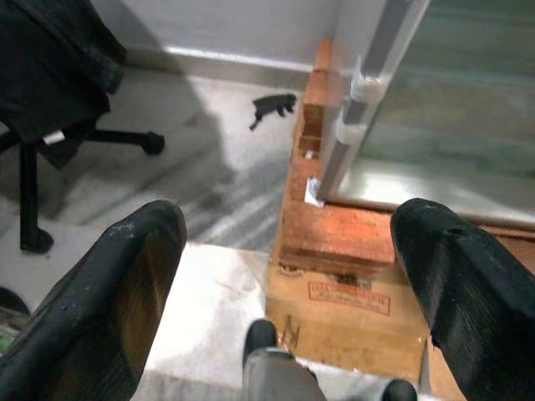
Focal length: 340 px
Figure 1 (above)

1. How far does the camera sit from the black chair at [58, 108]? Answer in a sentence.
It's about 0.457 meters away.
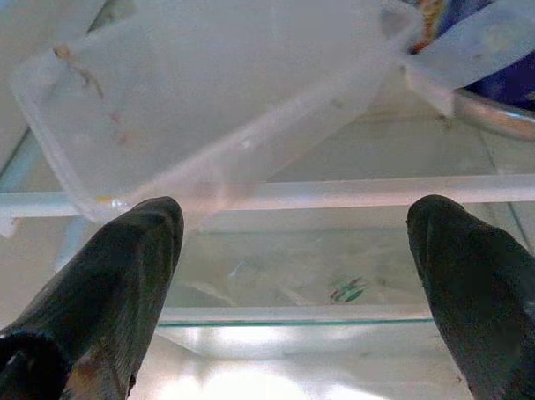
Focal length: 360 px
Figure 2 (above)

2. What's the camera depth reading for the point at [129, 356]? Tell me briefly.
0.070 meters.
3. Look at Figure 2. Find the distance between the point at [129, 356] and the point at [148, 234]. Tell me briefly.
Around 0.024 meters, point to point.
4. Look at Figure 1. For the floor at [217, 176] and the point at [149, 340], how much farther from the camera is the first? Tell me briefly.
Close to 0.775 meters.
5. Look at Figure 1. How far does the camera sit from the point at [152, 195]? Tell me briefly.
Roughly 0.837 meters from the viewpoint.
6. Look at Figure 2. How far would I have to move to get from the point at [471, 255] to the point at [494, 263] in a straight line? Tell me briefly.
About 0.006 meters, straight-line.
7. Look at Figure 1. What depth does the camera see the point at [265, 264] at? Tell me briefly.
Approximately 0.770 meters.
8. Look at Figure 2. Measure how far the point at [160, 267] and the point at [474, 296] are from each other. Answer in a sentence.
It's about 0.067 meters.
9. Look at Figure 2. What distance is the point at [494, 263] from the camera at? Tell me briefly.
Approximately 0.065 meters.
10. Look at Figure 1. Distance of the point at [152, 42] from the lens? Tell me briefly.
0.884 meters from the camera.
